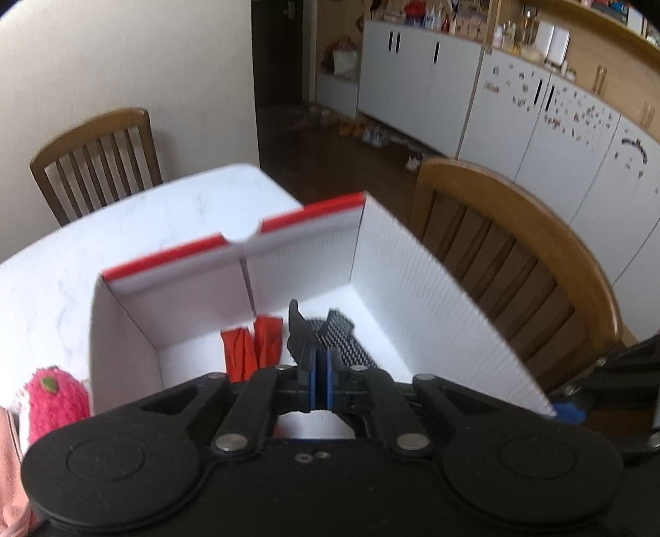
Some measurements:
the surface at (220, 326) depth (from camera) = 26 cm
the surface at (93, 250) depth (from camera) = 32 cm
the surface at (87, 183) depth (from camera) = 79 cm
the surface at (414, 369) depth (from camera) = 23 cm
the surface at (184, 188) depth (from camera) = 41 cm
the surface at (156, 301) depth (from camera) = 20 cm
